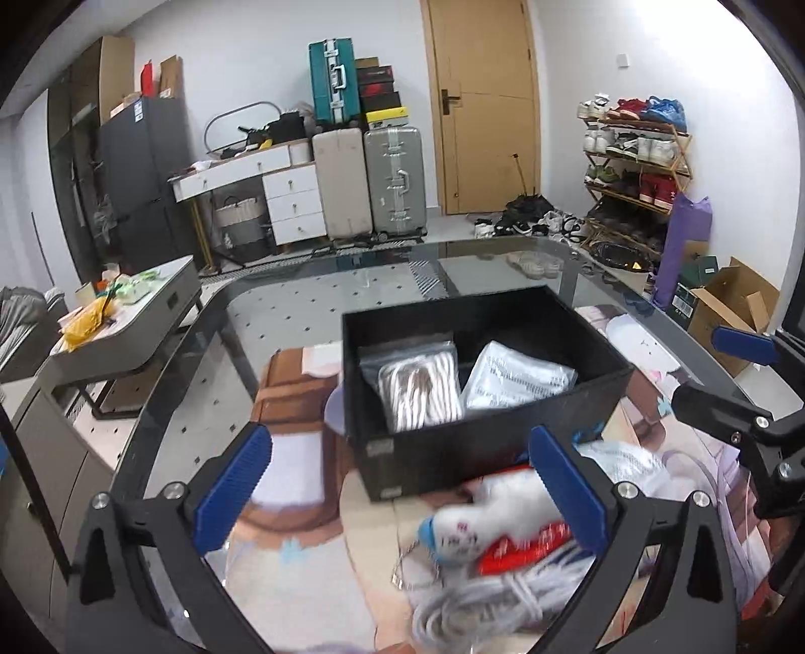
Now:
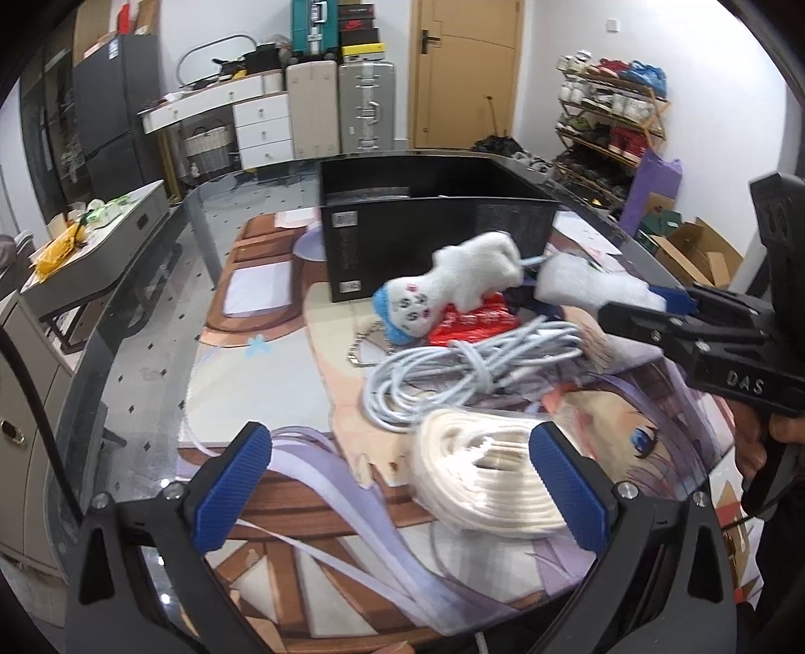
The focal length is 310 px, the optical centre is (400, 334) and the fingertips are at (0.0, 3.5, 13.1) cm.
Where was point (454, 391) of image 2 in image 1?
[503, 625]
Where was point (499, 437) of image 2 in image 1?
out of view
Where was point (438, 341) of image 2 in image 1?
[489, 567]
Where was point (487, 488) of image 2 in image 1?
out of view
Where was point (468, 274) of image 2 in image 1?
[529, 516]
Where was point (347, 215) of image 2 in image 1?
[382, 443]
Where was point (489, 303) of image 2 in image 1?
[546, 527]
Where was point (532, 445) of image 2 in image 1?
out of view
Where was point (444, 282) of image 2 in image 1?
[499, 523]
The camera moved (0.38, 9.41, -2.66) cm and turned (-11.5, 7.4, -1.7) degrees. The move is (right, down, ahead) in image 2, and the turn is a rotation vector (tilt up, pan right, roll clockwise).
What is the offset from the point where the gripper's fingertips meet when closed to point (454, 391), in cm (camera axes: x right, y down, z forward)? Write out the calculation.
In image 1: (503, 625)
Lens distortion: too large to triangulate
Depth by eye ≈ 15.4 cm
Right of the camera = (x - centre x) * depth / focal length = (454 - 400) * 15.4 / 310 = 2.7 cm
Down from the camera = (y - centre y) * depth / focal length = (391 - 334) * 15.4 / 310 = 2.8 cm
From the fingertips = (right, down, depth) - fingertips = (2.7, 2.8, 15.4) - (0.0, 3.5, 13.1) = (2.7, -0.7, 2.3) cm
Between the fingers? no
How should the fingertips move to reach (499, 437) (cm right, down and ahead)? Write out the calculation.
In image 1: out of view, so can't triangulate
Depth by eye ≈ 12.6 cm
Right of the camera ≈ 4.3 cm
Down from the camera ≈ 4.5 cm
From the fingertips = (right, down, depth) - fingertips = (4.3, 4.5, 12.6) - (0.0, 3.5, 13.1) = (4.3, 1.0, -0.5) cm
Between the fingers? maybe
